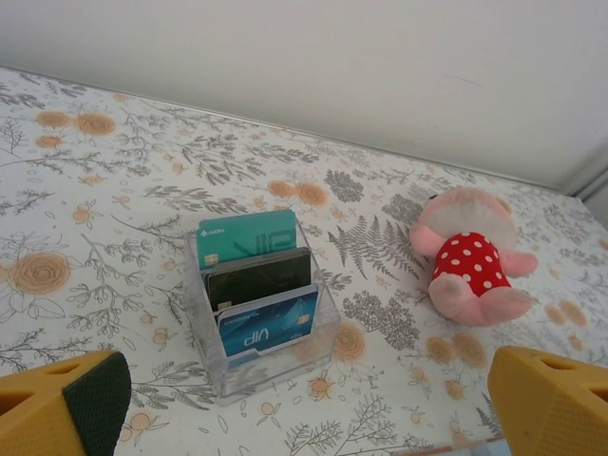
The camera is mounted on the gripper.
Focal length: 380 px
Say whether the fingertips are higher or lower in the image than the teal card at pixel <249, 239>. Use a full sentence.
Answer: The fingertips are lower in the image.
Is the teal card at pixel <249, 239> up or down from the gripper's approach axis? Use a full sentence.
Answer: In the gripper's frame, pointing straight at the teal card at pixel <249, 239> requires the gripper to move down.
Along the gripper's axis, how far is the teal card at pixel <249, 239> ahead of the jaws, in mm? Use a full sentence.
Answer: The fingertips would draw level with the teal card at pixel <249, 239> after a forward move of 206 mm.
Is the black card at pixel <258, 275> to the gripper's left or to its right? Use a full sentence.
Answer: To grasp the black card at pixel <258, 275>, the jaws have to slide left.
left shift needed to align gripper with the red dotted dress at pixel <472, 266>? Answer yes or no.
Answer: no
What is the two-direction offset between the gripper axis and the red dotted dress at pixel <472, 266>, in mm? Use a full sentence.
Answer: To line the gripper up with the red dotted dress at pixel <472, 266> in its own frame, it should move 176 mm right and 131 mm down.
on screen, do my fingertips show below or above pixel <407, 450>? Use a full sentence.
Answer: The fingertips appear above pixel <407, 450> in the frame.
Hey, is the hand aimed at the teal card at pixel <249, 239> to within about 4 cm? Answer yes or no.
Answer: no
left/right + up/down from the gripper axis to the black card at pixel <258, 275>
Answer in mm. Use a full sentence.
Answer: Aligning the claw with the black card at pixel <258, 275> in the gripper frame takes 36 mm left and 89 mm down.
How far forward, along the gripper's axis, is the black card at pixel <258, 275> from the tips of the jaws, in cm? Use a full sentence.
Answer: The approach depth from the fingertips to the black card at pixel <258, 275> is about 18.1 cm.
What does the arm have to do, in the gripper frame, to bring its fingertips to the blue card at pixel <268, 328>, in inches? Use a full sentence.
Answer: The TCP reaches the blue card at pixel <268, 328> after a tool-frame translation of 1.1 in left, 4.9 in down and 6.3 in forward.
